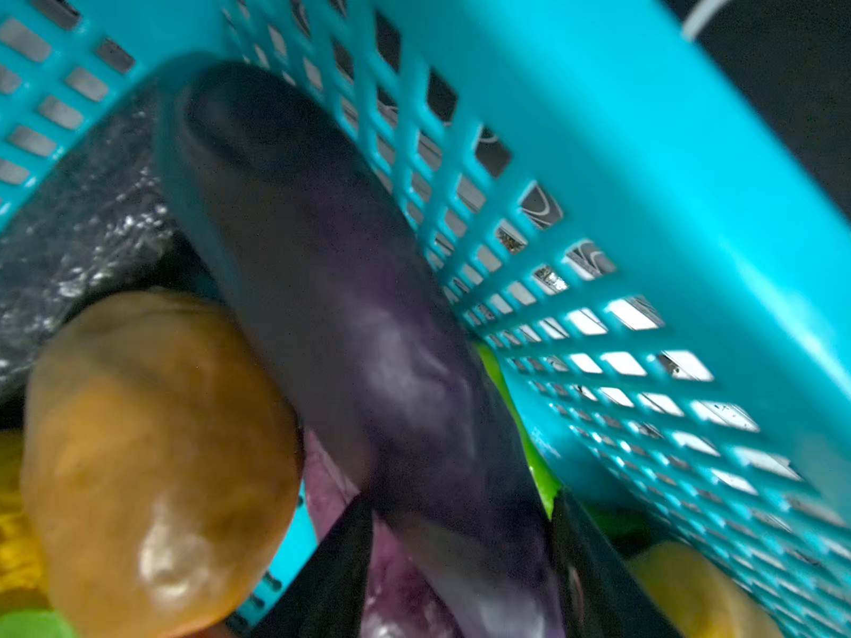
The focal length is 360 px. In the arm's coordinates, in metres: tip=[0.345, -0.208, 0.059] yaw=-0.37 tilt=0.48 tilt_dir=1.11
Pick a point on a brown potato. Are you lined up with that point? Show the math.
Brown potato: at (152, 442)
Where the gripper would land: (459, 513)
Gap right in the image ≈ -0.068 m
Gap up in the image ≈ 0.024 m
Image right, in the arm's axes = (cos(yaw), sin(yaw)) = (cos(-0.37), sin(-0.37)) = (0.932, -0.362)
Image up, in the arm's axes = (-sin(yaw), cos(yaw)) = (0.362, 0.932)
Move = gap right * image right + gap up * image up = -0.068 * (0.932, -0.362) + 0.024 * (0.362, 0.932) = (-0.055, 0.047) m
Goal = tip + move = (0.345, -0.208) + (-0.055, 0.047) = (0.290, -0.161) m
Length of the move = sqrt((-0.055)^2 + 0.047^2) = 0.072 m
Lined up (within 0.02 m)? 0.072 >= 0.02, so no
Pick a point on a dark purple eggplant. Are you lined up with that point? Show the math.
Dark purple eggplant: at (357, 309)
Where the gripper would land: (459, 513)
Gap right in the image ≈ -0.022 m
Gap up in the image ≈ 0.051 m
Image right, in the arm's axes = (cos(yaw), sin(yaw)) = (cos(-0.37), sin(-0.37)) = (0.932, -0.362)
Image up, in the arm's axes = (-sin(yaw), cos(yaw)) = (0.362, 0.932)
Move = gap right * image right + gap up * image up = -0.022 * (0.932, -0.362) + 0.051 * (0.362, 0.932) = (-0.002, 0.055) m
Goal = tip + move = (0.345, -0.208) + (-0.002, 0.055) = (0.343, -0.153) m
Length of the move = sqrt((-0.002)^2 + 0.055^2) = 0.055 m
Lined up (within 0.02 m)? 0.055 >= 0.02, so no
